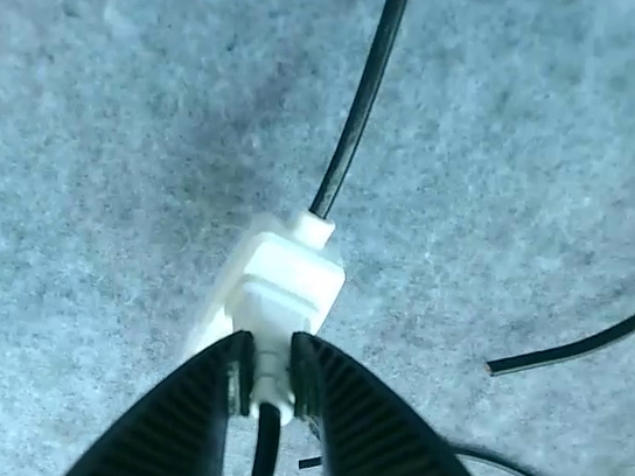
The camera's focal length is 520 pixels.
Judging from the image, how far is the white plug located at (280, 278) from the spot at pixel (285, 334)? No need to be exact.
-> 0.02 m
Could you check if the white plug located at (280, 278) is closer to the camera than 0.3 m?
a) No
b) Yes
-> b) Yes
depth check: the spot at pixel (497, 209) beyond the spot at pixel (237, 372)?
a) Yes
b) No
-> a) Yes
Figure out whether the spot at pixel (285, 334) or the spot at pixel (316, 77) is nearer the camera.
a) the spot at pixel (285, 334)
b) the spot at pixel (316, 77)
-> a) the spot at pixel (285, 334)
